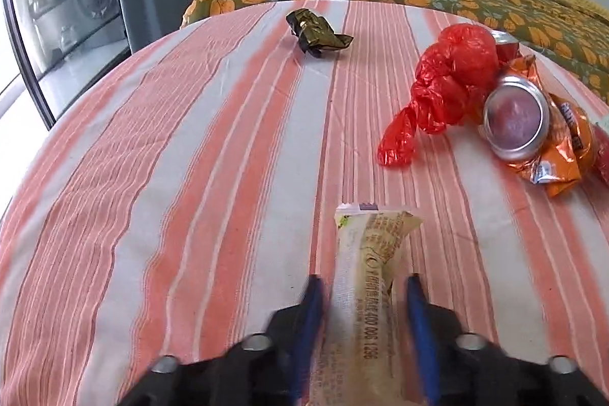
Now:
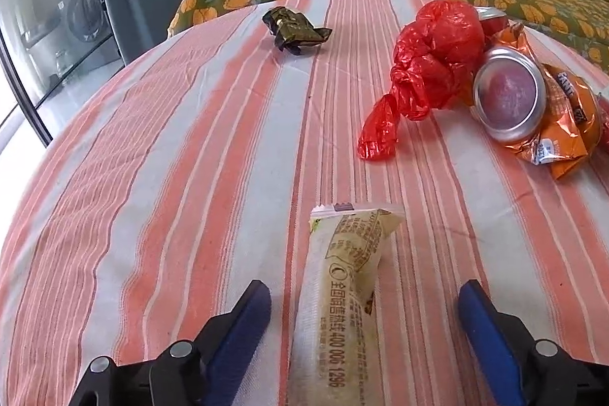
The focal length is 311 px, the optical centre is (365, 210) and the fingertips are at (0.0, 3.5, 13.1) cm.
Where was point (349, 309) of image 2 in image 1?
[381, 293]
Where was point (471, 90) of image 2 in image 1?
[482, 110]
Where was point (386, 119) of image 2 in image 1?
[405, 130]
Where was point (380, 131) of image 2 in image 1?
[399, 141]
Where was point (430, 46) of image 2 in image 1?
[450, 68]
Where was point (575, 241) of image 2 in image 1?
[565, 254]
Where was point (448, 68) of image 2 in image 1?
[464, 90]
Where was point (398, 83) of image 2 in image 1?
[418, 99]
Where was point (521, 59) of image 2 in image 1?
[530, 88]
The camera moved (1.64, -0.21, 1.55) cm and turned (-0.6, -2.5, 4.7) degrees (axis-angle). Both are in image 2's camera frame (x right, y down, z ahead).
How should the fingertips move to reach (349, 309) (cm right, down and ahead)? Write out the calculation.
Same point in image 1: (381, 293)
Lens distortion: small
With the camera's turn undone = (381, 293) rotated by (0.6, 2.5, -4.7) degrees = (401, 288)
Disparity in x = 401 - 349 = 52 px
Pixels from centre = 401 - 365 = 36 px
Depth = (focal length * move right - pixels from centre * move ahead) / disparity = (311 * 1.64 - 36 * 1.55) / 52 = (510.04 - 55.8) / 52 = 454.24 / 52 = 8.7 cm
Right of the camera = (x - centre x) * depth / focal length = (349 - 365) * 8.7 / 311 = -0.4 cm
Down from the camera = (y - centre y) * depth / focal length = (309 - 210) * 8.7 / 311 = 2.8 cm
Offset = (right, down, depth) - fingertips = (-0.4, 2.8, 8.7) - (0.0, 3.5, 13.1) = (-0.4, -0.7, -4.4) cm
Between the fingers? maybe
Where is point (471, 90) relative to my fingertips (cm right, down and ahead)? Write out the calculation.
Same point in image 1: (482, 110)
Lens distortion: large, but it mostly cancels out here
With the camera's turn undone = (482, 110) rotated by (0.6, 2.5, -4.7) degrees = (489, 95)
Disparity in x = 489 - 471 = 18 px
Pixels from centre = 489 - 365 = 124 px
Depth = (focal length * move right - pixels from centre * move ahead) / disparity = (311 * 1.64 - 124 * 1.55) / 18 = (510.04 - 192.2) / 18 = 317.84 / 18 = 17.7 cm
Right of the camera: about 6.6 cm
Down from the camera: about -7.5 cm
Offset = (right, down, depth) - fingertips = (6.6, -7.5, 17.7) - (0.0, 3.5, 13.1) = (6.6, -11.0, 4.6) cm
Between the fingers? no
